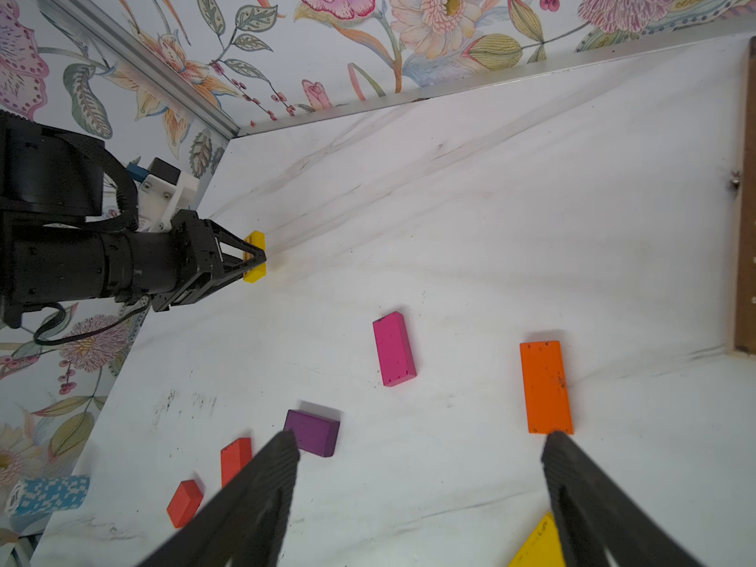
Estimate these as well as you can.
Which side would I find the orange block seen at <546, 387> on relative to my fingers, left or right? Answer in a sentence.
The orange block seen at <546, 387> is positioned to the gripper's right.

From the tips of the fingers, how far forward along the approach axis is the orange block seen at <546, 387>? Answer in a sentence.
The axial distance from the jaws to the orange block seen at <546, 387> is 11.1 centimetres.

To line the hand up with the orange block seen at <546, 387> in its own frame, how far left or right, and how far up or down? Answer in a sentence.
The sideways and vertical offset from the gripper's axis to the orange block seen at <546, 387> is 9.4 centimetres right and 8.6 centimetres down.

